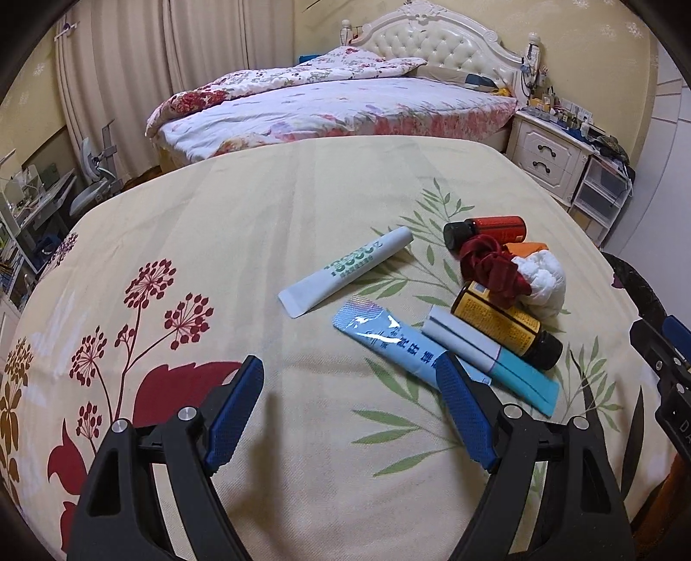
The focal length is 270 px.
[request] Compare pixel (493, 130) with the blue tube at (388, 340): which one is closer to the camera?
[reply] blue tube at (388, 340)
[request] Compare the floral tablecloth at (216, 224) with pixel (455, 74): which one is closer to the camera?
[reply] floral tablecloth at (216, 224)
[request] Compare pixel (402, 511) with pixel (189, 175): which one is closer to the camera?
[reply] pixel (402, 511)
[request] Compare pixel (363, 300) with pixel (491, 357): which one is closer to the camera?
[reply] pixel (491, 357)
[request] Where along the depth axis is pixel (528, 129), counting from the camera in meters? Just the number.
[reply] 1.075
